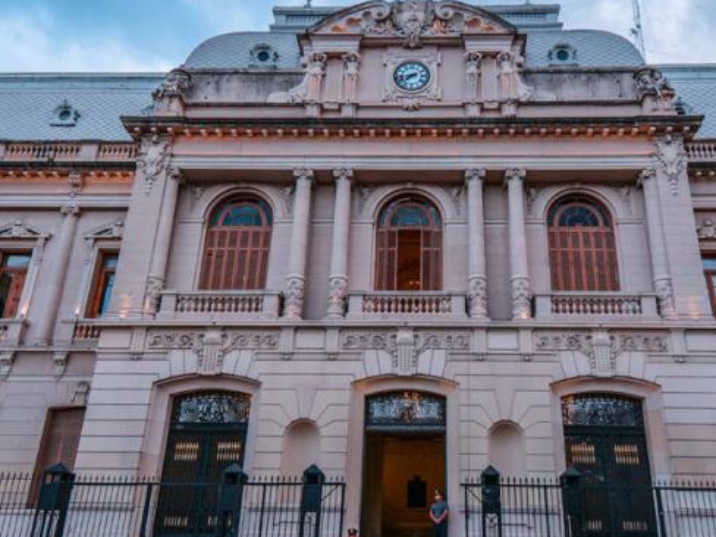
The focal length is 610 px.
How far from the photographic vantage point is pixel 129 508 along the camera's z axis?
50.5 ft

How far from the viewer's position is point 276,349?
16.5 m

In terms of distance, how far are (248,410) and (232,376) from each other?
3.38 ft

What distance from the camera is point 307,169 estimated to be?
735 inches

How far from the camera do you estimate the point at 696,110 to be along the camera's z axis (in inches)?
916

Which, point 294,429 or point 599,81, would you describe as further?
point 599,81

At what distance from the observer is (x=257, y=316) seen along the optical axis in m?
16.9

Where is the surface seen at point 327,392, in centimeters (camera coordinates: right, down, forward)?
(-74, 321, 1596)

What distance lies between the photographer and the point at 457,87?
19484mm

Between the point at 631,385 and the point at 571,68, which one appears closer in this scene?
the point at 631,385

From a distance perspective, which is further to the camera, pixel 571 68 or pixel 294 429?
pixel 571 68

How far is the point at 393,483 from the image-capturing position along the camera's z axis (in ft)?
73.9

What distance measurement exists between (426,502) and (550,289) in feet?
31.8

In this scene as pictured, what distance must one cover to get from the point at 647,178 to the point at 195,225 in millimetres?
13697

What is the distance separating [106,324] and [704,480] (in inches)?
626

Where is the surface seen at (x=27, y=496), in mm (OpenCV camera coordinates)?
(-9362, 6520, 18458)

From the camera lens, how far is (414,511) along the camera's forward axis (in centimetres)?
2156

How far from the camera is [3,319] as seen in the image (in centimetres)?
2097

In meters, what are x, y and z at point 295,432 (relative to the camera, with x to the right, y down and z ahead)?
(-1.59, 4.28, 16.18)

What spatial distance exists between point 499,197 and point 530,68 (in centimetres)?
477

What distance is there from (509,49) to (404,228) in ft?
22.5
